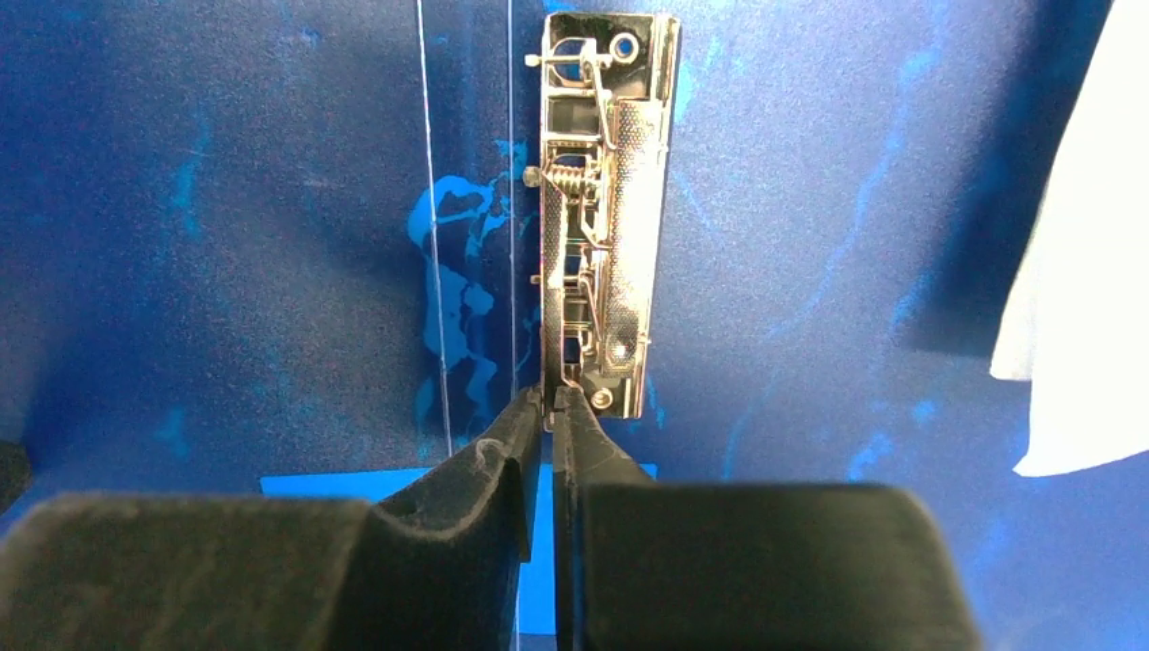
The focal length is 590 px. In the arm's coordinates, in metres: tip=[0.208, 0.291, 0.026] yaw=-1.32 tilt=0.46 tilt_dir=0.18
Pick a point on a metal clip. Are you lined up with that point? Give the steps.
Metal clip: at (609, 60)
Where the gripper would land: (544, 379)
Gap right in the picture ~ 0.015 m
Gap up in the picture ~ 0.079 m
Picture right, in the arm's axes = (cos(yaw), sin(yaw)) = (cos(-1.32), sin(-1.32)) = (0.248, -0.969)
Picture up, in the arm's axes = (-sin(yaw), cos(yaw)) = (0.969, 0.248)
Move = gap right * picture right + gap up * picture up = 0.015 * (0.248, -0.969) + 0.079 * (0.969, 0.248) = (0.080, 0.005) m
Target = tip + move = (0.208, 0.291) + (0.080, 0.005) = (0.288, 0.296) m
Distance to move = sqrt(0.080**2 + 0.005**2) = 0.080 m
Lined up (within 0.02 m)? 0.080 >= 0.02, so no
